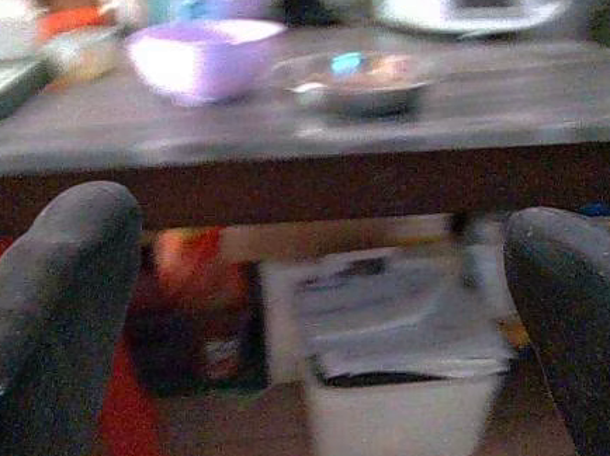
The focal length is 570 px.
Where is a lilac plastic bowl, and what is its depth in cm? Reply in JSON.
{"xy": [200, 62], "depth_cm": 50.1}
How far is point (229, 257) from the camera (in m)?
1.038
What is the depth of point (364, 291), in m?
1.010
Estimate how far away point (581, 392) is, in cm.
7.8
